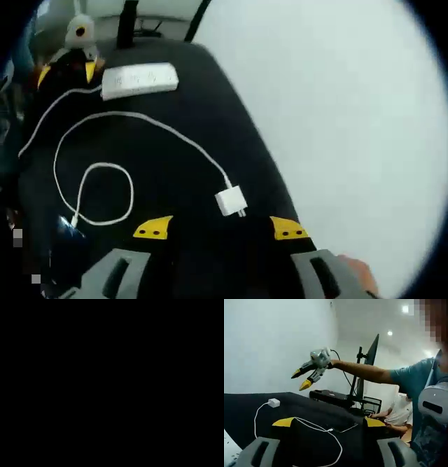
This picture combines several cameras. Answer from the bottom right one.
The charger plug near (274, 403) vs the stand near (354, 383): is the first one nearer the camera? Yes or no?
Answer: yes
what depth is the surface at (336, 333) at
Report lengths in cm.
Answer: 208.1 centimetres
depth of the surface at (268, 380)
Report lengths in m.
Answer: 0.491 metres
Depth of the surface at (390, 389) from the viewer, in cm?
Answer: 234.6 centimetres
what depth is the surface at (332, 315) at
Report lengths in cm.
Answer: 142.6 centimetres
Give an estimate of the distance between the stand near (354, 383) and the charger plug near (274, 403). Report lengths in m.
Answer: 0.880 metres
